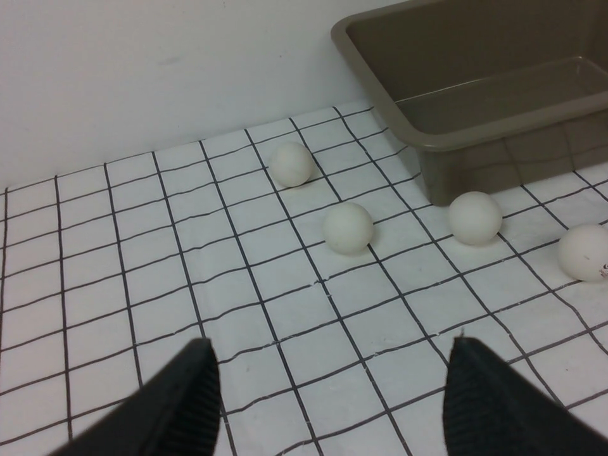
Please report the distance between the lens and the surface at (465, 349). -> 10.7 cm
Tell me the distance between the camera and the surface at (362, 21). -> 53.9 cm
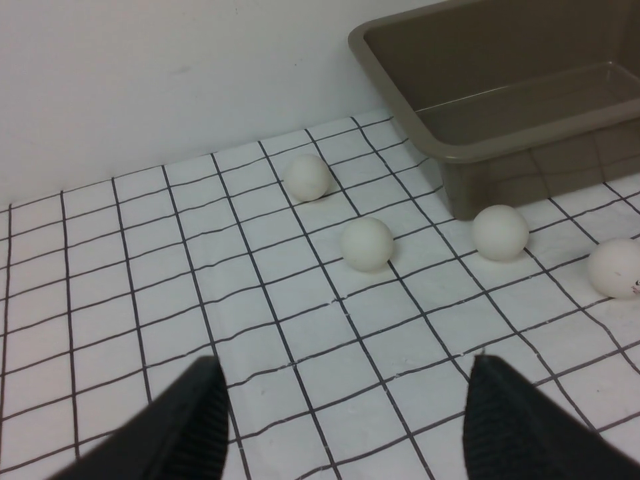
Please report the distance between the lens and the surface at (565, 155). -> 43.2 cm
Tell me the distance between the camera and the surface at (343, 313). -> 43.0 cm
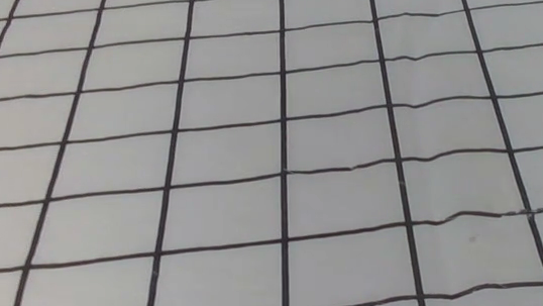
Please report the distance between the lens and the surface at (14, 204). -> 39.3 cm
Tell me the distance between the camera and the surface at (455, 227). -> 34.2 cm
